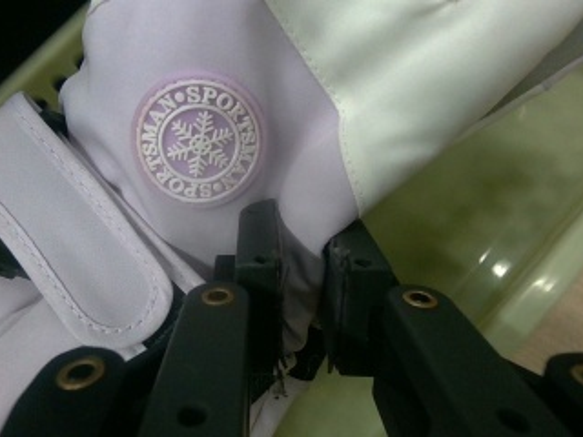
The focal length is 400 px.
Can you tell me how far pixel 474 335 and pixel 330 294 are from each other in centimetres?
3.0

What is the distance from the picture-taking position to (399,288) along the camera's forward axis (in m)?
0.076

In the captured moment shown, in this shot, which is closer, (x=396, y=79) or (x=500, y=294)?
(x=396, y=79)

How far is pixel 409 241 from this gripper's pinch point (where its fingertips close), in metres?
0.078

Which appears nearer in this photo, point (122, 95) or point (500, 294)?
point (122, 95)

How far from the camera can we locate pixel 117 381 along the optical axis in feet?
0.166

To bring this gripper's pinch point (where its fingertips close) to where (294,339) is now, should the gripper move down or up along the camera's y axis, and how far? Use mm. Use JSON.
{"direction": "down", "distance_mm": 23}

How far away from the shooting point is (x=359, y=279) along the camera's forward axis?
7.7cm

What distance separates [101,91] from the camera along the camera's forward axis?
88 millimetres

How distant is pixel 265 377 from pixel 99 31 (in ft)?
0.277

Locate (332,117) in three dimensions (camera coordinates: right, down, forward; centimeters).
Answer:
(0.9, -2.2, 8.6)

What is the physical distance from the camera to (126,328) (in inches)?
3.15

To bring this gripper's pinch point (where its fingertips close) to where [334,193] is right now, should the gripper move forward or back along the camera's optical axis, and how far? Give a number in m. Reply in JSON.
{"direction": "back", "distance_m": 0.025}

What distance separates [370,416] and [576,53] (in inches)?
4.98

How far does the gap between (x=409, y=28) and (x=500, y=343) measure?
4.64 inches

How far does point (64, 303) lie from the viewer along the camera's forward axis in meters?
0.079

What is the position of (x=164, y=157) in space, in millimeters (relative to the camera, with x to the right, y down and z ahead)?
(-28, -14, 86)

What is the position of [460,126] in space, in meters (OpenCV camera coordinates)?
(0.034, -0.019, 0.085)

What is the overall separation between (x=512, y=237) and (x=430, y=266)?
32 millimetres

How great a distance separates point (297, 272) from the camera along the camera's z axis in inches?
3.70

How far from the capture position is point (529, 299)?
15.1 cm

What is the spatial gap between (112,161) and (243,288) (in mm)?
46

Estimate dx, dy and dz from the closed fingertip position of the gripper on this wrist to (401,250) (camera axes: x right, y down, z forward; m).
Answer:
(0.047, 0.007, 0.058)

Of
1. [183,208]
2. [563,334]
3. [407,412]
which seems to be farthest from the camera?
[563,334]

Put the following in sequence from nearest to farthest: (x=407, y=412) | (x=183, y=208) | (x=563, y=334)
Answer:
1. (x=407, y=412)
2. (x=183, y=208)
3. (x=563, y=334)

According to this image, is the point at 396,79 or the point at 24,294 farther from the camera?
the point at 24,294

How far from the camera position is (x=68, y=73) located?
0.180 metres
